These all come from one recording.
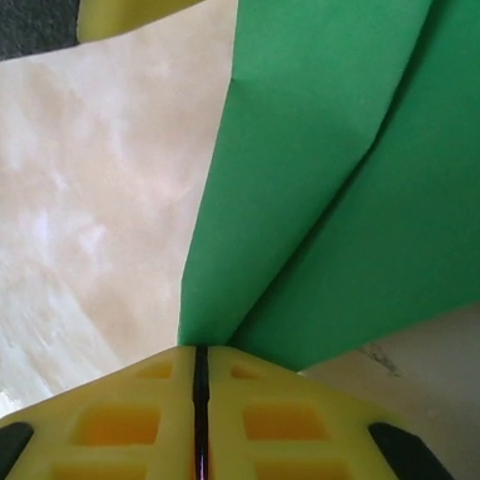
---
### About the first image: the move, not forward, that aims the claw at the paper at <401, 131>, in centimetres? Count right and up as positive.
[+2.7, +4.9]

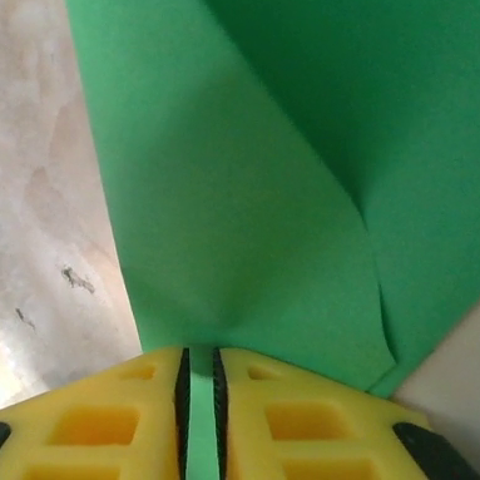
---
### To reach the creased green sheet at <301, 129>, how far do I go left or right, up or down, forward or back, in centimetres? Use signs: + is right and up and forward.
[+1.2, +5.1, -0.9]

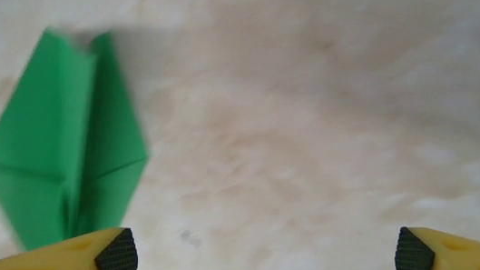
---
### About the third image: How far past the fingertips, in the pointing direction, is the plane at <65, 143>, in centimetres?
13.4

